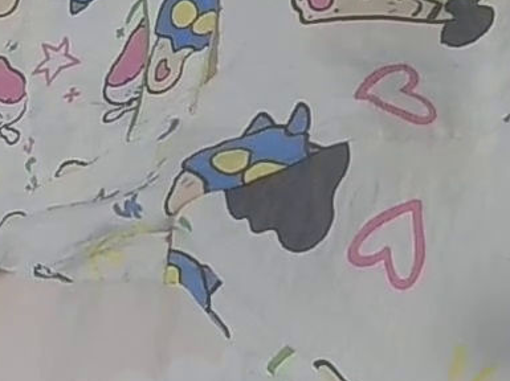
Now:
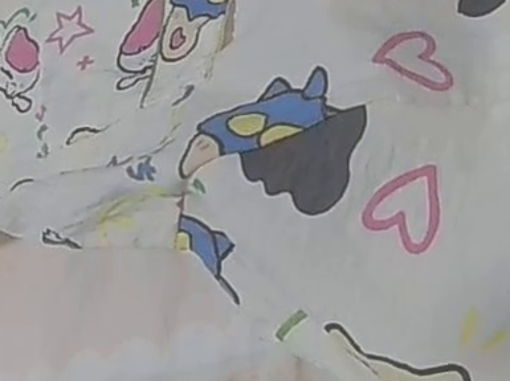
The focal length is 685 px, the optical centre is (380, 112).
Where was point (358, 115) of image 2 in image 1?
[341, 152]
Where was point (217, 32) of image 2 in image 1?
[202, 64]
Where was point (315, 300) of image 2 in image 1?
[304, 337]
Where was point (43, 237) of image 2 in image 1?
[34, 271]
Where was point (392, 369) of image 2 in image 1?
out of view
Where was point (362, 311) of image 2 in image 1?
[350, 347]
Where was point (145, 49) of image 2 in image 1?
[130, 81]
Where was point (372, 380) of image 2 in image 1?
out of view
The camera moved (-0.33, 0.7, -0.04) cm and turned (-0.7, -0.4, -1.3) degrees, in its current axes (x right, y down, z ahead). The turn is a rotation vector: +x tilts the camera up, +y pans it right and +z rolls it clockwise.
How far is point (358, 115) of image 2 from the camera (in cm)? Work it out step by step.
Same point in image 1: (341, 152)
Lens distortion: small
With the camera's turn undone = (341, 152) rotated by (0.7, 0.4, 1.3) degrees = (345, 143)
Parallax in y = 143 - 115 = 28 px
Pixels from centre = 143 - 112 = 31 px
Depth = (focal length × move down - pixels from centre × move ahead) / parallax = (685 × 0.7 - 31 × (-0.04)) / 28 = (479.5 - (-1.24)) / 28 = 480.74 / 28 = 17.2 cm
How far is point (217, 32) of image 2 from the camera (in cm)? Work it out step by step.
Same point in image 1: (202, 64)
Lens distortion: small
With the camera's turn undone = (202, 64) rotated by (0.7, 0.4, 1.3) degrees = (208, 52)
Parallax in y = 52 - 32 = 20 px
Pixels from centre = 52 - 112 = -60 px
Depth = (focal length × move down - pixels from centre × move ahead) / parallax = (685 × 0.7 - (-60) × (-0.04)) / 20 = (479.5 - 2.4) / 20 = 477.1 / 20 = 23.9 cm
